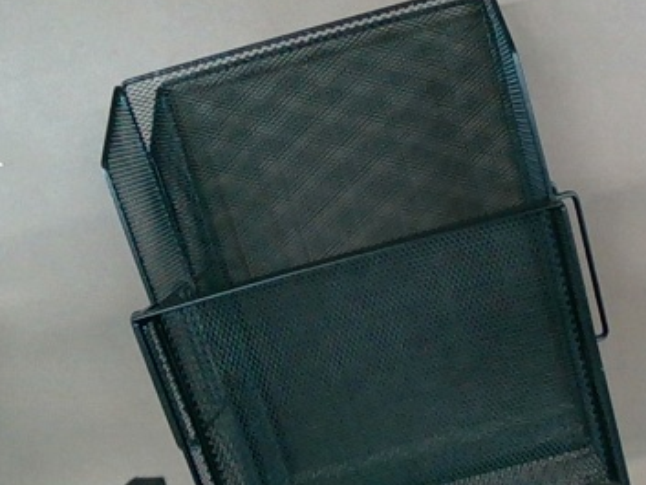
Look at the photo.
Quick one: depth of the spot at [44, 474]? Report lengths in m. 0.611 m
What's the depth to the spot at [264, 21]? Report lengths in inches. 20.5 in
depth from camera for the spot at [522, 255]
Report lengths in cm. 52.4 cm
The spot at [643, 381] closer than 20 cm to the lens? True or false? False
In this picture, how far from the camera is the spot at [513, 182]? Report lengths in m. 0.516 m
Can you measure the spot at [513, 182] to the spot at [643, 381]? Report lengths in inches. 7.6 in
